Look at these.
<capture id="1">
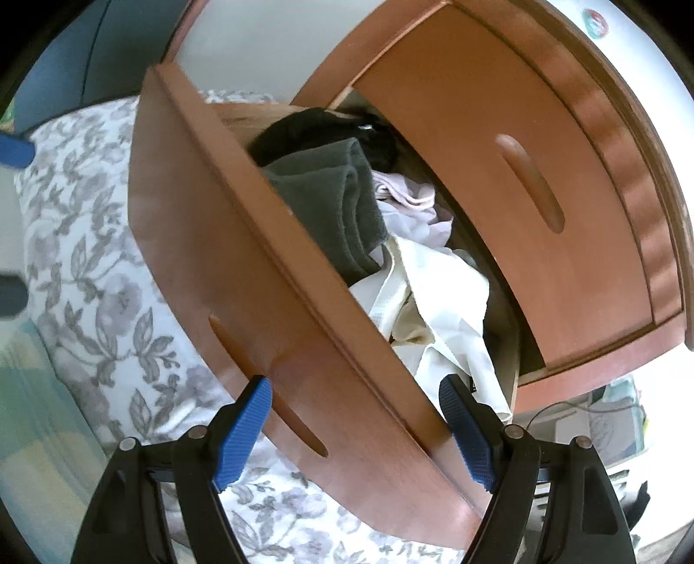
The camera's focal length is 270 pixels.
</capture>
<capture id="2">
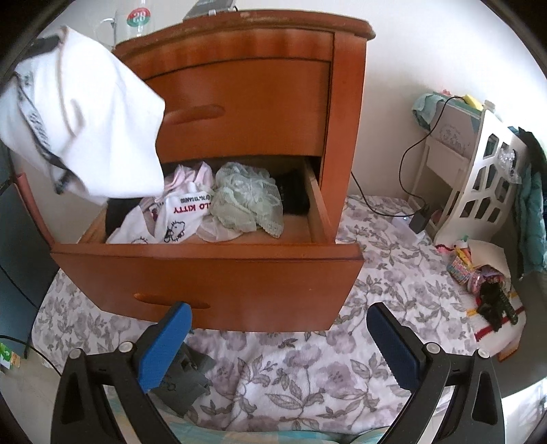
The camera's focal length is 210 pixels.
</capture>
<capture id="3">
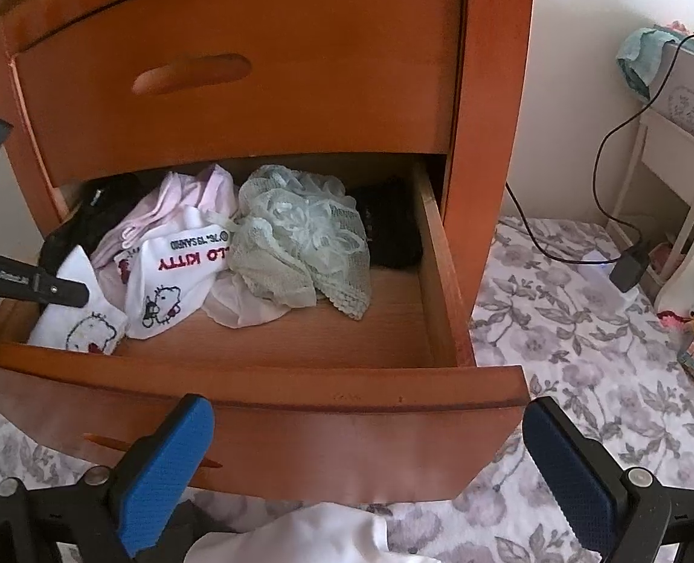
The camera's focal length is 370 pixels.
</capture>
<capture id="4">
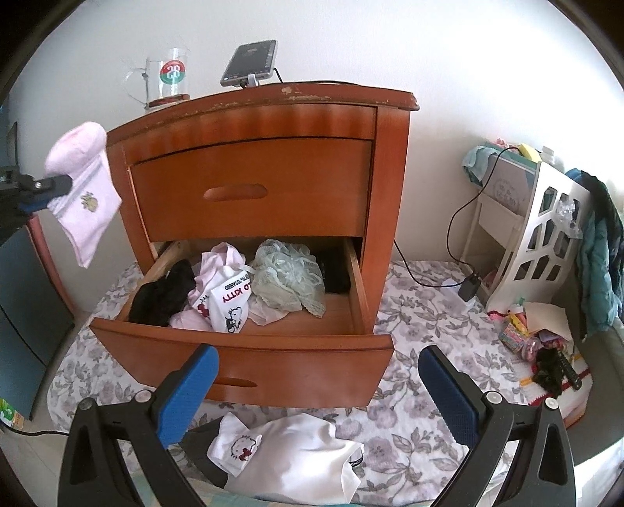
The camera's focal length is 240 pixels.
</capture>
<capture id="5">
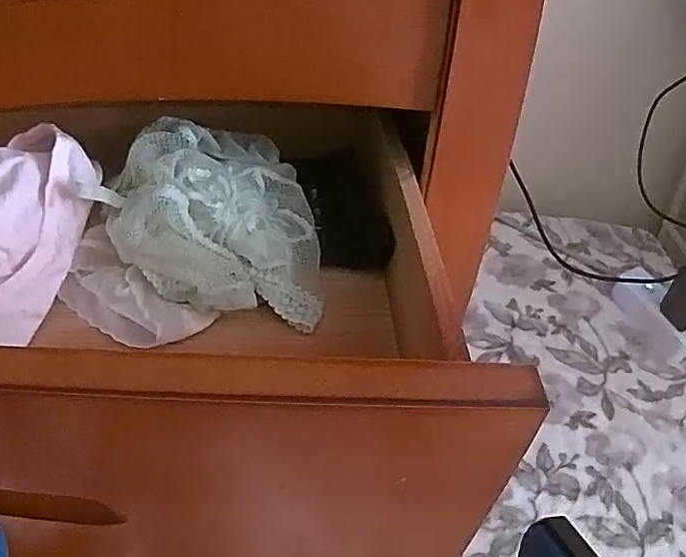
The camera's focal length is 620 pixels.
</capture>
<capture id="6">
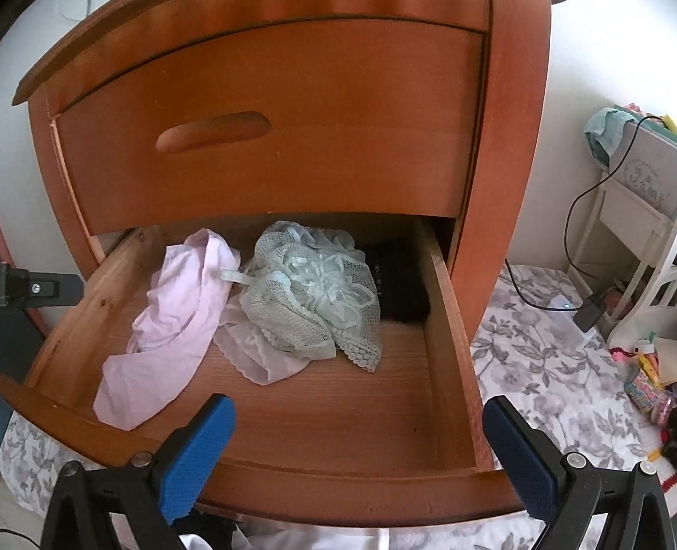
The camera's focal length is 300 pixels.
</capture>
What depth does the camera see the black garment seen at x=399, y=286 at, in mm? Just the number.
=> 272
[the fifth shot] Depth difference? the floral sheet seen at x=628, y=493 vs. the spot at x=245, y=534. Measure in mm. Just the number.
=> 240
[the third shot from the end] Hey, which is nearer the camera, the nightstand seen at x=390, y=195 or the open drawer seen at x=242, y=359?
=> open drawer
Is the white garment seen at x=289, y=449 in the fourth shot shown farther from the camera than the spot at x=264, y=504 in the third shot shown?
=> no
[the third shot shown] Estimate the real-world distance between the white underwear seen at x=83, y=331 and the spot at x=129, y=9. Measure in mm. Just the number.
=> 244
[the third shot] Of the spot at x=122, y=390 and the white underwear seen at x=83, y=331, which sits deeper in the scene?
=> white underwear seen at x=83, y=331
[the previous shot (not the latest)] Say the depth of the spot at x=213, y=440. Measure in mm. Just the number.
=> 182
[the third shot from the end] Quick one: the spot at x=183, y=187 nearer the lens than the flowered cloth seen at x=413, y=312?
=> yes
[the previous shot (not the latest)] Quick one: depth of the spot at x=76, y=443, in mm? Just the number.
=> 180
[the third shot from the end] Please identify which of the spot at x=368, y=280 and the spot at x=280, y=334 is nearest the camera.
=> spot at x=280, y=334
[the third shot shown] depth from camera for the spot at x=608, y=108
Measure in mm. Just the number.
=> 503
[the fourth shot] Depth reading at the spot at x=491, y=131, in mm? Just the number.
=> 507
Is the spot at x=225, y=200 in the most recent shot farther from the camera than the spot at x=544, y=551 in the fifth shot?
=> yes
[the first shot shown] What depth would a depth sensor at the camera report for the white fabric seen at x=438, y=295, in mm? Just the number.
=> 171
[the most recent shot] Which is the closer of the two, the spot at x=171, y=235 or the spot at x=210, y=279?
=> spot at x=210, y=279
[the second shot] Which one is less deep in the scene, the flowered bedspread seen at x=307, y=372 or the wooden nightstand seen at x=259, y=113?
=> wooden nightstand
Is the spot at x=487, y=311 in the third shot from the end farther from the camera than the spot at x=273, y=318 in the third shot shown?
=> yes
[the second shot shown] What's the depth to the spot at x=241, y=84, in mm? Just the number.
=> 218
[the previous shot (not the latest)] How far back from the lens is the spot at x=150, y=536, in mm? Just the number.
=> 221
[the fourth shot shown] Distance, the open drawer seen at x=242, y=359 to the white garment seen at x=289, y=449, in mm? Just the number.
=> 180
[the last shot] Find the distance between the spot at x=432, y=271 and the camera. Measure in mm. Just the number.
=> 234
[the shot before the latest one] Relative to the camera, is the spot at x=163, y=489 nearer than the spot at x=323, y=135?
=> yes
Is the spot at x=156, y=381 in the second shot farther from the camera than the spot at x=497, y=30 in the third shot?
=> no
